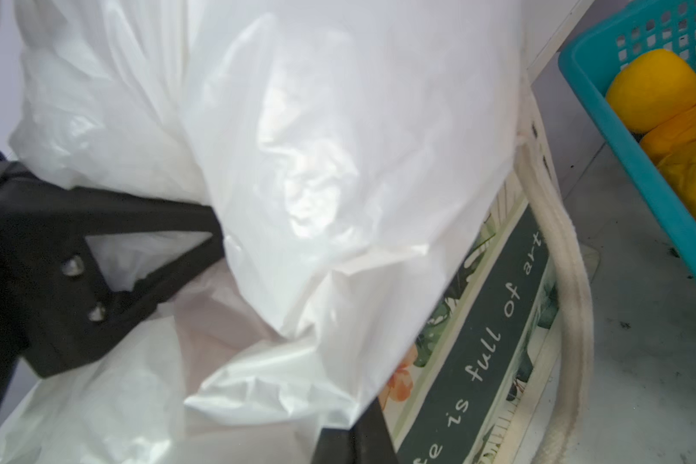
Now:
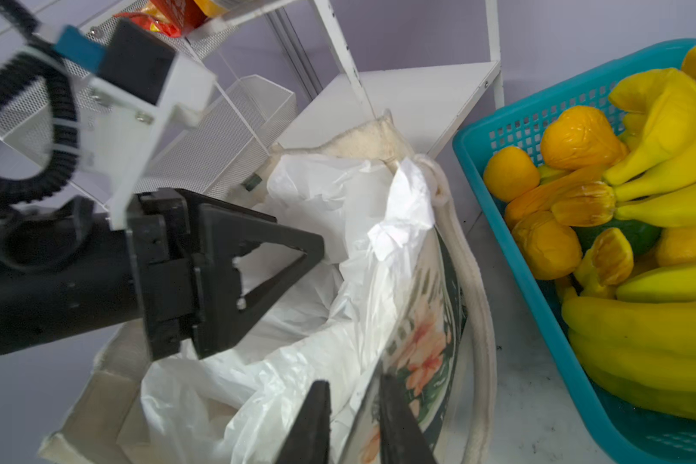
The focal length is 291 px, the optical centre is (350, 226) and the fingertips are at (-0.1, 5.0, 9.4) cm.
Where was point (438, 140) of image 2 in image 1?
[541, 52]
